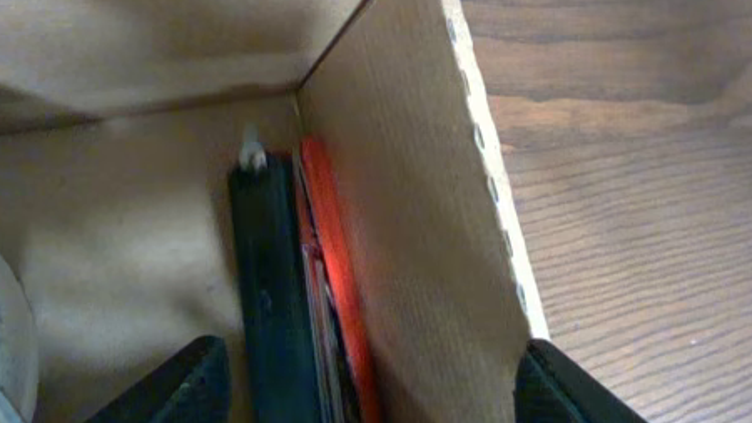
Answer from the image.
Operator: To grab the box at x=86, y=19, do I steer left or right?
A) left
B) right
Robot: A
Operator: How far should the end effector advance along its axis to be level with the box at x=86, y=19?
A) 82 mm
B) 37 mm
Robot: B
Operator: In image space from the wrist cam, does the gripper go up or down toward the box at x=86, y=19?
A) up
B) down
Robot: A
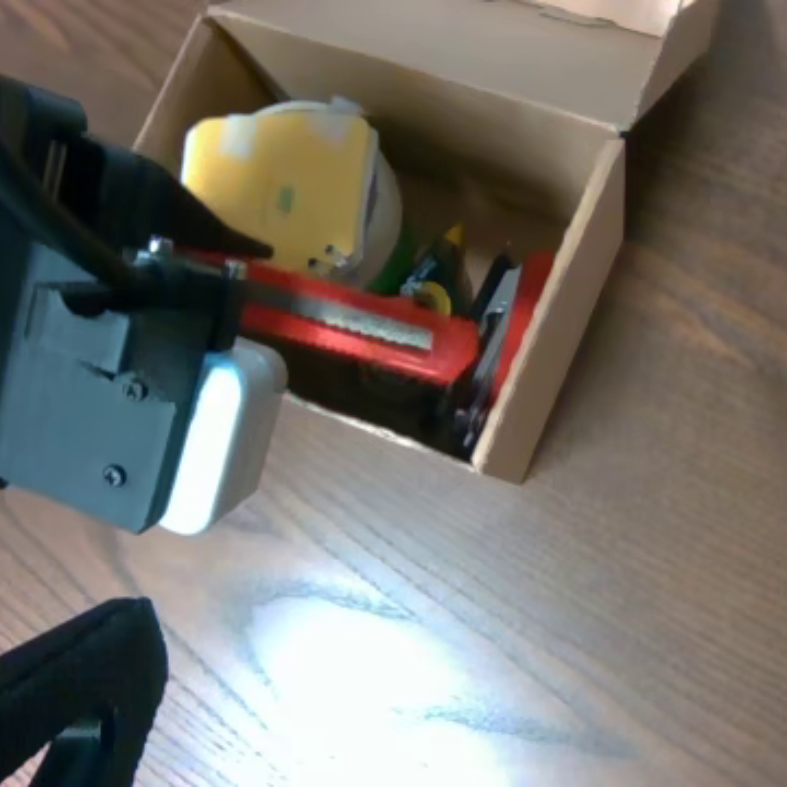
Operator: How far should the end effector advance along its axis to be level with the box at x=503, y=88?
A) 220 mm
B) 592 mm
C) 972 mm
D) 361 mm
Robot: A
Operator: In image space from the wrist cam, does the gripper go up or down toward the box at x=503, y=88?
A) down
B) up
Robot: B
